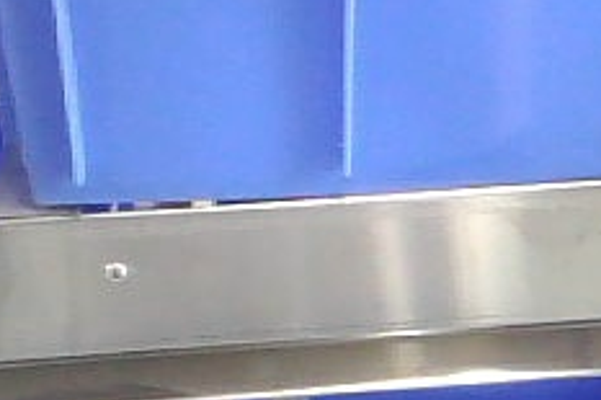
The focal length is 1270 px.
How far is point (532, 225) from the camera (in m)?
0.505
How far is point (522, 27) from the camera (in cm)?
45.8
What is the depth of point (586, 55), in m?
0.465
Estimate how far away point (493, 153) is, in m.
0.490
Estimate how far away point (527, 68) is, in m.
0.470
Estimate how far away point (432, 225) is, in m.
0.506
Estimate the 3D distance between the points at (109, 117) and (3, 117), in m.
0.048
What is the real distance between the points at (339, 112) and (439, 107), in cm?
3.8
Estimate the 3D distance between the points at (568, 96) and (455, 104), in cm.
4.3
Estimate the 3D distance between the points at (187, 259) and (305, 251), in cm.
4.7
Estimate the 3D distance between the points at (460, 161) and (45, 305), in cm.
17.5
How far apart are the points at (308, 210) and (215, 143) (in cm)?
4.6
